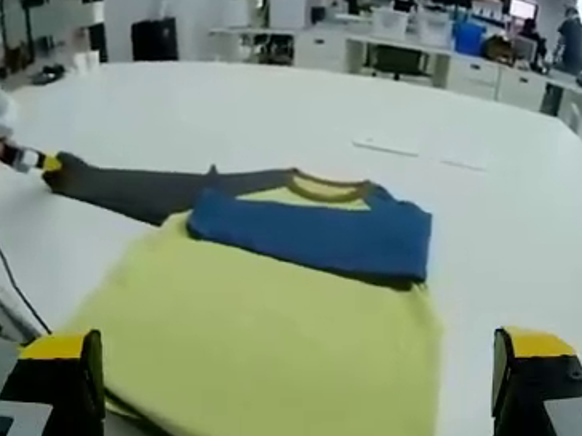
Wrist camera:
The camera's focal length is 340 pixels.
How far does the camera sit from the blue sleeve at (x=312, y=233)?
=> 0.427 metres
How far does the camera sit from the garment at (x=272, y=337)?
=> 0.309 metres
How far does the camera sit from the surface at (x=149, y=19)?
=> 2.394 metres
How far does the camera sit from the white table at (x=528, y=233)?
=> 0.432 metres
